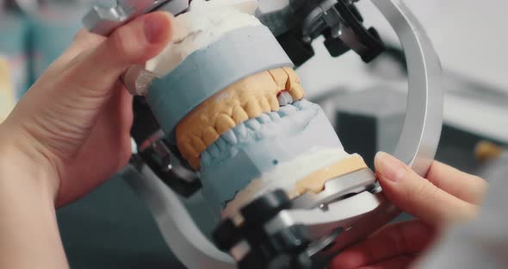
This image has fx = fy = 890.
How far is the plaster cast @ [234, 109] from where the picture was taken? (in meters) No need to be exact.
0.38 metres
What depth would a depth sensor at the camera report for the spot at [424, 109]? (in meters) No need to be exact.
0.43 metres
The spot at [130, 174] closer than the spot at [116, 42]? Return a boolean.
false
